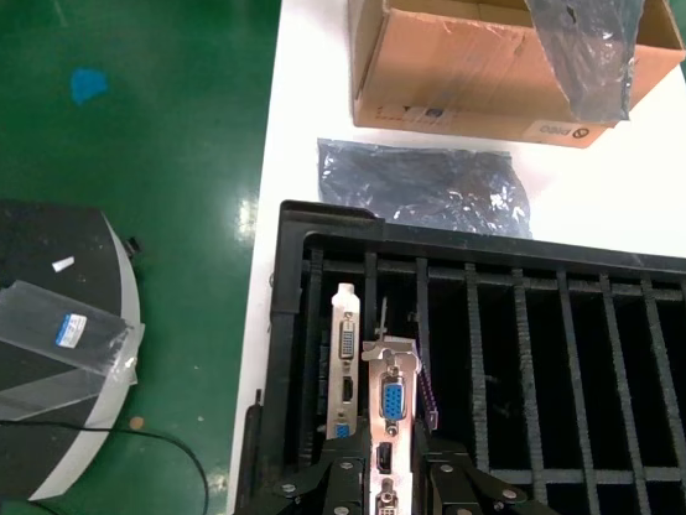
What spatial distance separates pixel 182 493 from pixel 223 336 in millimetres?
338

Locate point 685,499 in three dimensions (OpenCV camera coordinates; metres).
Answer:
(0.243, 0.172, 0.331)

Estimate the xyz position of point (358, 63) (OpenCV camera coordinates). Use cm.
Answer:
(1.7, -20.9, 52.1)

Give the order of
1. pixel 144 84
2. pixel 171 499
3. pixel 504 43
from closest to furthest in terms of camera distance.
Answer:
pixel 504 43 → pixel 171 499 → pixel 144 84

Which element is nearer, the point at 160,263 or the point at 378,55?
the point at 378,55

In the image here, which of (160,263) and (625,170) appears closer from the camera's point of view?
(625,170)

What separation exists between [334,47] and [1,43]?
4.083 ft

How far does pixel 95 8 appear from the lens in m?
1.448

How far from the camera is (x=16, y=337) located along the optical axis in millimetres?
842

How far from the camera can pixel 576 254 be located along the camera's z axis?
371mm

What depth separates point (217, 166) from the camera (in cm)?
131.9

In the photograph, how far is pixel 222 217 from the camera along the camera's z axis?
4.154 ft

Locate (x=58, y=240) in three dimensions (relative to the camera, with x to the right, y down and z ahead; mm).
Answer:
(-530, -31, 925)

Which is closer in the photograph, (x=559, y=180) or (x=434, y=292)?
(x=434, y=292)

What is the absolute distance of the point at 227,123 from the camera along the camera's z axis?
137.1 cm

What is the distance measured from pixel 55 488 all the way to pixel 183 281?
0.495m

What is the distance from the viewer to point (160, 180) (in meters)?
1.277

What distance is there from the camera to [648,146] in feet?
2.032

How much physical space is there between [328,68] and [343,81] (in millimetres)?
24

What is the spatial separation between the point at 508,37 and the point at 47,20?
4.838 ft

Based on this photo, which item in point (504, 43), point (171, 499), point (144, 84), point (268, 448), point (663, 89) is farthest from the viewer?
point (144, 84)

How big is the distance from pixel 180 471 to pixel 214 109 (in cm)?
93.5

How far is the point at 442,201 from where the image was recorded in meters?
0.519
